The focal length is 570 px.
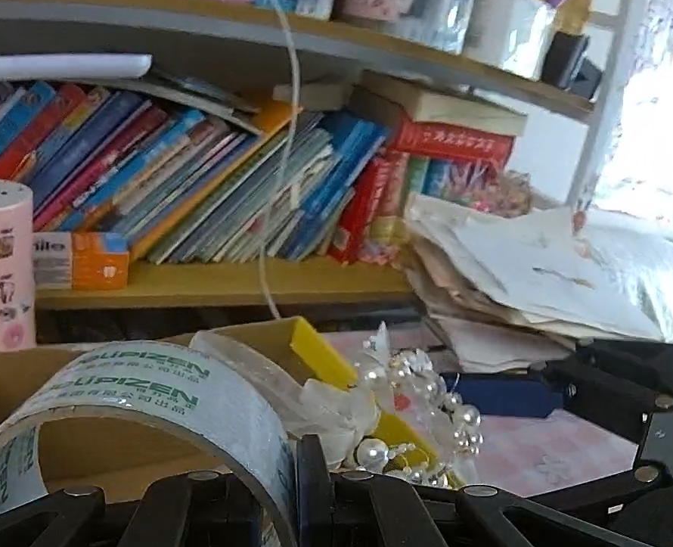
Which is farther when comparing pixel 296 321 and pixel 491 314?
pixel 491 314

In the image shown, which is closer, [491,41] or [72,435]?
[72,435]

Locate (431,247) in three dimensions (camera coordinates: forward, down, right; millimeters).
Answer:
(635, -30, 107)

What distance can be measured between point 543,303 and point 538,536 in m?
0.489

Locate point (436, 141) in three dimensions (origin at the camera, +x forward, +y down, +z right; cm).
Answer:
(71.0, -17.1, 13.0)

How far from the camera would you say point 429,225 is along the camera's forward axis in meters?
0.634

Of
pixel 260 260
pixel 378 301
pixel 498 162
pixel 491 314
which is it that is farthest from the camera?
pixel 498 162

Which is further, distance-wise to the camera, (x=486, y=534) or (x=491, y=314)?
(x=491, y=314)

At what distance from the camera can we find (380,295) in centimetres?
68.0

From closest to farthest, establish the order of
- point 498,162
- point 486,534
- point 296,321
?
point 486,534, point 296,321, point 498,162

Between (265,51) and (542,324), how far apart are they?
44.1 cm

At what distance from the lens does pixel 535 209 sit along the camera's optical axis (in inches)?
30.29

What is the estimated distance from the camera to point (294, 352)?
1.316 feet

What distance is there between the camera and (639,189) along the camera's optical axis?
4.421 feet

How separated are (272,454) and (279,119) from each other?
52.3cm

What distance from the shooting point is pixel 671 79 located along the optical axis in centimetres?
122.4

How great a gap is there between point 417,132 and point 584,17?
0.295 m

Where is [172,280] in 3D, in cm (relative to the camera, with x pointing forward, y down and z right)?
(57.6, 0.6, -17.1)

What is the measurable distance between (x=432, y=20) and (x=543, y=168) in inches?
13.54

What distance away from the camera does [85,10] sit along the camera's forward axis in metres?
0.475

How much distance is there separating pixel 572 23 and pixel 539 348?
440 mm

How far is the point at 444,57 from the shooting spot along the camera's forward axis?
1.820 ft

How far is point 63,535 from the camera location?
69mm
